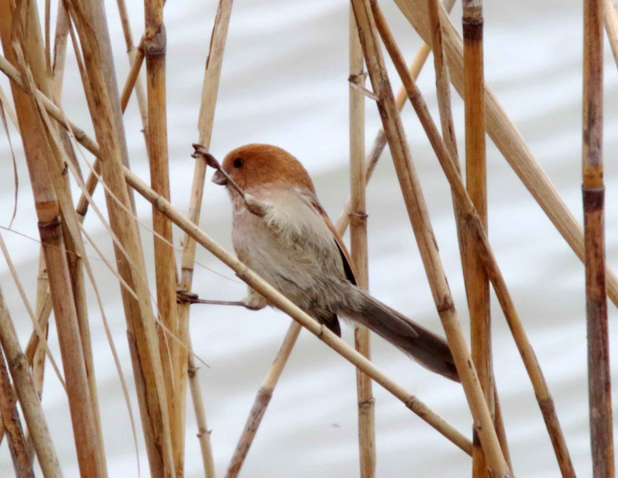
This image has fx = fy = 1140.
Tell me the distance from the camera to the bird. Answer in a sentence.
Looking through the camera, the bird is about 45.3 cm away.
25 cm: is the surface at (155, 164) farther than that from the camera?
Yes
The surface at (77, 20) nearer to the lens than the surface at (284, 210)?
Yes
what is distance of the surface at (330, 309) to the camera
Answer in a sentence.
Along the camera's viewing axis, the surface at (330, 309) is 45.0 cm out.
